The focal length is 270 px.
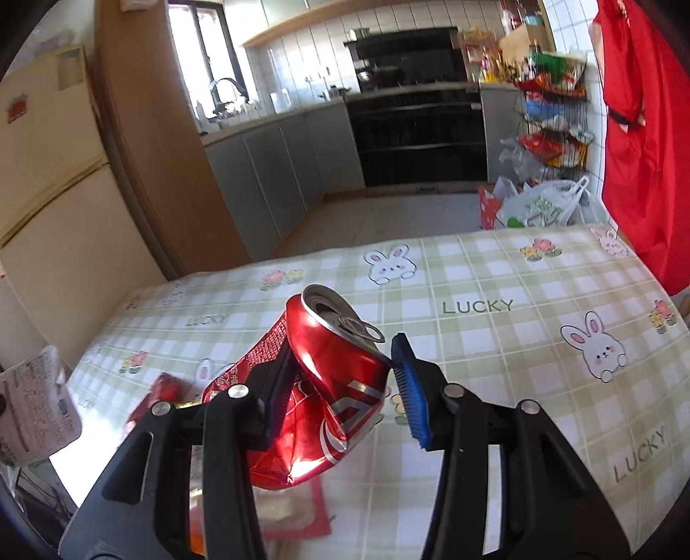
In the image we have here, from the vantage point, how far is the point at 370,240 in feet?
4.826

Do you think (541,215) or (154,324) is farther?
(541,215)

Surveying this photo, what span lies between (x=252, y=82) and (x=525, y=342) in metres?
2.746

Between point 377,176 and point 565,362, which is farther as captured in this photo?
point 377,176

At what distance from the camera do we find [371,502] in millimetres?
156

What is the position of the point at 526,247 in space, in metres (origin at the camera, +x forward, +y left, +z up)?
(0.362, -0.298, 0.047)

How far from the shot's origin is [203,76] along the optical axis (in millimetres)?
1466

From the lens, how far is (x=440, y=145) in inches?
62.50

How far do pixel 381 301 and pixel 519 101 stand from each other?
5.619 ft

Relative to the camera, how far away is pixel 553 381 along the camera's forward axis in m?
0.189

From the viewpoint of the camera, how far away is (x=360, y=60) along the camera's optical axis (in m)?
1.654

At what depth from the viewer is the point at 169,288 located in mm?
545

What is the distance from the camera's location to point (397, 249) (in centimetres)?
44.4

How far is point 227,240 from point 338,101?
129.7cm

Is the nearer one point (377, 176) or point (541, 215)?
point (541, 215)

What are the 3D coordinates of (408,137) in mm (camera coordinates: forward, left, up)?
(1620, -430, 954)

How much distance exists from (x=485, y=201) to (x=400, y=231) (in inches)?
20.34
